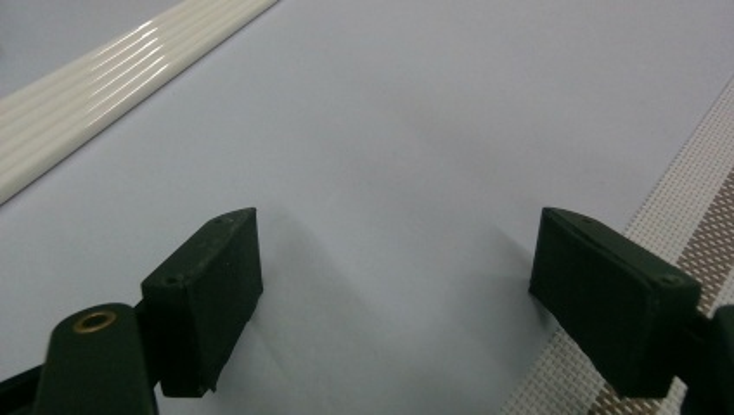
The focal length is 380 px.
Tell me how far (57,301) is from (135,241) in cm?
2.4

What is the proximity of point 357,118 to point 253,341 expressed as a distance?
3.09 inches

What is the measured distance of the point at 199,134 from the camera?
0.420 ft

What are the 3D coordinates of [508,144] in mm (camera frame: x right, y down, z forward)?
(47, -21, 124)

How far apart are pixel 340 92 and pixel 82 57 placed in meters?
0.102

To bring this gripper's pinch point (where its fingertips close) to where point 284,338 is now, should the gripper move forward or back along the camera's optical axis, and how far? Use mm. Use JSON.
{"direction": "back", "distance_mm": 17}

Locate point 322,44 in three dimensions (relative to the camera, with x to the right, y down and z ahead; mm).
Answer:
(-17, -66, 149)

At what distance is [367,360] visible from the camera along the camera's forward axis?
0.093m

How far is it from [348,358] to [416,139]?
0.072 metres

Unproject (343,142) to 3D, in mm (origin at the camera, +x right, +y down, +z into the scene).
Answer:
(-7, -22, 125)

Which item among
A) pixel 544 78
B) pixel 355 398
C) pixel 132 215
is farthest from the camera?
pixel 544 78

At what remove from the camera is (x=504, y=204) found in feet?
0.371

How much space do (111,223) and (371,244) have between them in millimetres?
78

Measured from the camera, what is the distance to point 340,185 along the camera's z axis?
0.384 feet

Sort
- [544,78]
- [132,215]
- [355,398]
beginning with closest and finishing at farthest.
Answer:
[355,398]
[132,215]
[544,78]

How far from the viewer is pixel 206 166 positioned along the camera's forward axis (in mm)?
121

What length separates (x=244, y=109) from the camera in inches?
5.23

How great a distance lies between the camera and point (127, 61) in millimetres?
141

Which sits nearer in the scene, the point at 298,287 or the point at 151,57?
the point at 298,287

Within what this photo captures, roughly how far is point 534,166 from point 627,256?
0.189 feet

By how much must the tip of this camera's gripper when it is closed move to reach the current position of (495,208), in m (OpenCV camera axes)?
(0.030, -0.008, 0.000)

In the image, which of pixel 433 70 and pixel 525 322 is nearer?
pixel 525 322

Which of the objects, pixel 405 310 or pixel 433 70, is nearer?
pixel 405 310

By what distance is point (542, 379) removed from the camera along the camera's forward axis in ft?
0.295

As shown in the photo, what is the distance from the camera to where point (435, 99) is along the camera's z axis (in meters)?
0.134

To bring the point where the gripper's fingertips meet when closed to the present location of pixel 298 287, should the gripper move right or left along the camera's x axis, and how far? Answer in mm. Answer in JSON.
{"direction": "left", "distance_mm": 27}

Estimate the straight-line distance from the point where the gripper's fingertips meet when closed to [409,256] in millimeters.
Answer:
9
